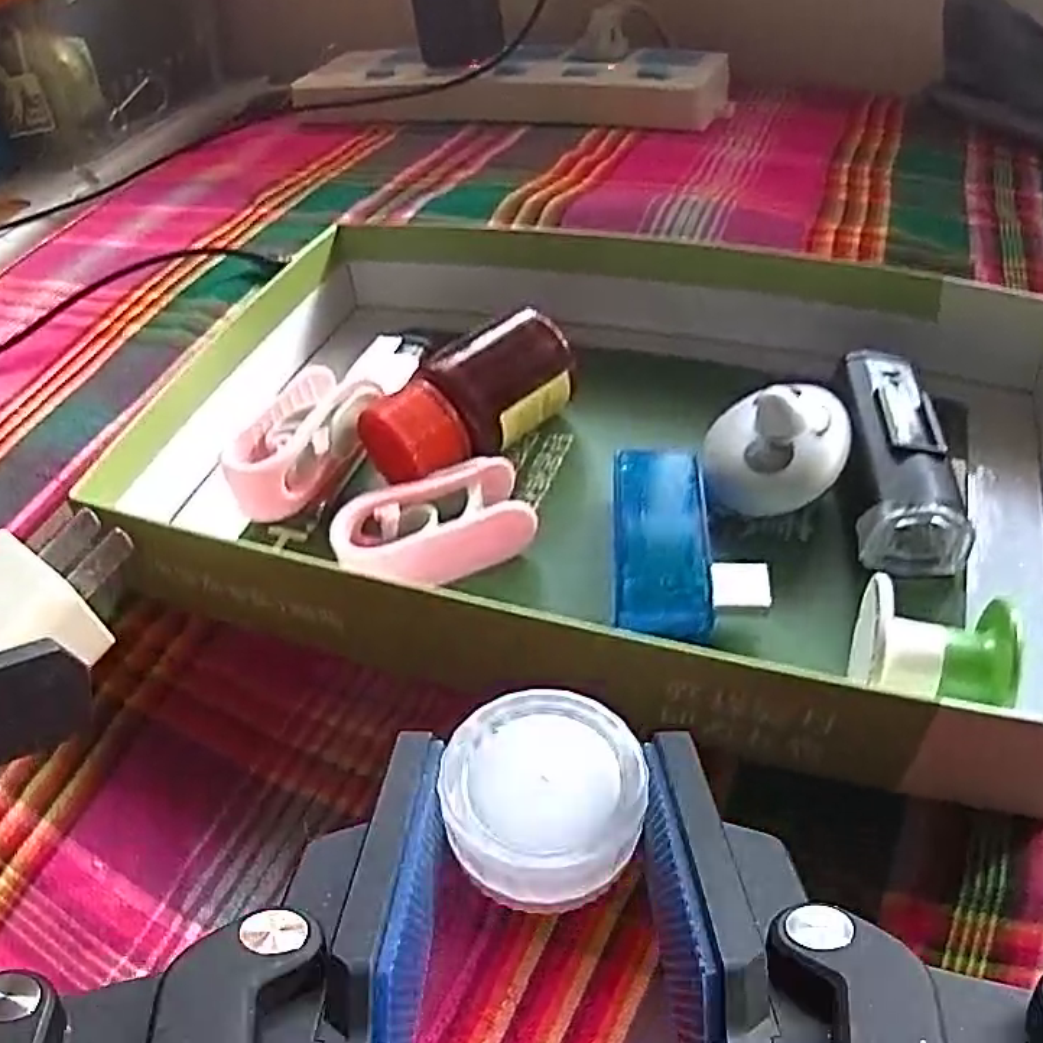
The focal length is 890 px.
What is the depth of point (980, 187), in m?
0.360
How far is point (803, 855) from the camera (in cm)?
16.1
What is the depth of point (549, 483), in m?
0.237
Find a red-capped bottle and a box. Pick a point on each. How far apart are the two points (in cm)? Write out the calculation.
Red-capped bottle: at (478, 393), depth ≈ 22.4 cm
Box: at (991, 353), depth ≈ 23.9 cm
Difference across the image ≈ 15.3 cm
Depth difference = 23.9 - 22.4 = 1.5 cm
Total distance = √(difference across the image² + depth difference²) = √(15.3² + 1.5²) = 15.4 cm
